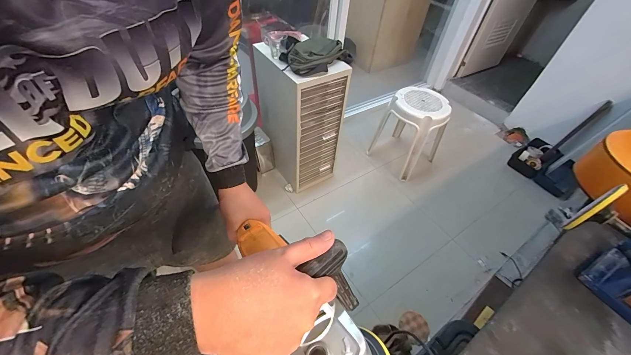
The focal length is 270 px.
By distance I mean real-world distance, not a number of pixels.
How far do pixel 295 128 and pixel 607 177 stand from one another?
1022 mm

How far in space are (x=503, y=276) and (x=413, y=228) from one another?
46.5 cm

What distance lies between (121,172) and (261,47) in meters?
1.042

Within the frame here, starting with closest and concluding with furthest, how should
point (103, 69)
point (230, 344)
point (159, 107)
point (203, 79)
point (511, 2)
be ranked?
point (103, 69)
point (230, 344)
point (159, 107)
point (203, 79)
point (511, 2)

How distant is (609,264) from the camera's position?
53.7 centimetres

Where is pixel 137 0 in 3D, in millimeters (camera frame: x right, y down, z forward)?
(-135, -133, 201)

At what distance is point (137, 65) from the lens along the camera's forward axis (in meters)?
0.228

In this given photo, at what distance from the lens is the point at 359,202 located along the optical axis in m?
1.604

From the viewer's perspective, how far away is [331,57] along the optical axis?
3.770 feet

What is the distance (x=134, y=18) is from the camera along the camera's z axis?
0.678 ft

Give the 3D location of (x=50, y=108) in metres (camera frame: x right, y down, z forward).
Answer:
(-0.186, -0.049, 0.187)

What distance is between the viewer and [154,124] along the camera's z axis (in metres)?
0.320

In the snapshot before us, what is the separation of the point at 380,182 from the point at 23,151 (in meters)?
1.585

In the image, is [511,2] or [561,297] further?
[511,2]

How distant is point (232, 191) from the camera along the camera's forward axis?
20.09 inches

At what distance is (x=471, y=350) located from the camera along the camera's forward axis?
431 mm

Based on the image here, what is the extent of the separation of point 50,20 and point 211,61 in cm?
25.7

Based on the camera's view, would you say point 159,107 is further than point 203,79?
No

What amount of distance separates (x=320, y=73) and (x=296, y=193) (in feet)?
2.392

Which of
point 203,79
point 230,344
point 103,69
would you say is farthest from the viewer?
point 203,79

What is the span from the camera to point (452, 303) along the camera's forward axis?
122.8cm

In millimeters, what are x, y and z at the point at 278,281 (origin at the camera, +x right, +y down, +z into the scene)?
(-34, 94, 243)
